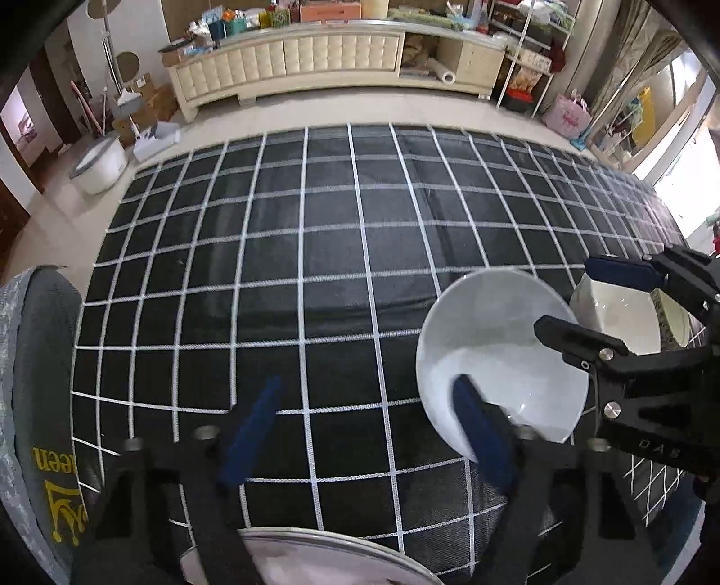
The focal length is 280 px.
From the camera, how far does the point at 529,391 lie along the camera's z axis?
15.5 centimetres

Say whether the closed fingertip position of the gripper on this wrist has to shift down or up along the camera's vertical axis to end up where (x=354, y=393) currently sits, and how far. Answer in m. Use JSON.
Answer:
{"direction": "down", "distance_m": 0.024}

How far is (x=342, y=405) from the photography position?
166 millimetres

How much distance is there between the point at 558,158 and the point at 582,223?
13.8 centimetres

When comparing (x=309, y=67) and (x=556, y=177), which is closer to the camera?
(x=556, y=177)

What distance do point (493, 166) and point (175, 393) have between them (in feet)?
1.26

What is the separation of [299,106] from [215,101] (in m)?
0.59

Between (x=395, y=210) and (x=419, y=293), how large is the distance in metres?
0.08

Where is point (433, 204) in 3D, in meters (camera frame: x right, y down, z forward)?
(0.063, -0.089, 0.235)

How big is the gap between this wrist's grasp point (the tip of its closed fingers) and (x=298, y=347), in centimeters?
6.5

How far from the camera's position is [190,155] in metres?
0.26

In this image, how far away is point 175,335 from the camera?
17.5 cm

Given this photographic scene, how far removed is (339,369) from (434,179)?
0.20m

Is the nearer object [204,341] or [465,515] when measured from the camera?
[465,515]

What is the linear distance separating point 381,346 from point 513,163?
0.936 ft

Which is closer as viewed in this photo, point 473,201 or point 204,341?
point 204,341

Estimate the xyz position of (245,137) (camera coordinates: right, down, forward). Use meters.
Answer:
(-0.144, -0.199, 0.269)

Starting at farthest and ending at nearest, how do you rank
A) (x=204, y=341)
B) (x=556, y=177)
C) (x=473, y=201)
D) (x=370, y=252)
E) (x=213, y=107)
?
(x=213, y=107), (x=556, y=177), (x=473, y=201), (x=370, y=252), (x=204, y=341)

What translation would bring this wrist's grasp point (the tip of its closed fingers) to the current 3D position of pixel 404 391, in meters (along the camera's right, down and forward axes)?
(0.026, 0.023, 0.040)

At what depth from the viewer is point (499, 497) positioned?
0.14m

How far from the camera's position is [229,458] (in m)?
0.06

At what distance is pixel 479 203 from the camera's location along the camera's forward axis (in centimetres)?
24.1

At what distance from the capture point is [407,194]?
0.780 ft

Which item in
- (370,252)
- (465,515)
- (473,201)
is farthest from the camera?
(473,201)

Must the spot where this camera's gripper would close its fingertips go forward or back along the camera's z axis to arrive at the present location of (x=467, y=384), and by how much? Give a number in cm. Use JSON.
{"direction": "back", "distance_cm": 3.3}

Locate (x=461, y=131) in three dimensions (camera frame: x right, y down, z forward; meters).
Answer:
(0.126, -0.221, 0.294)

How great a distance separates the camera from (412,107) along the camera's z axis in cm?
105.7
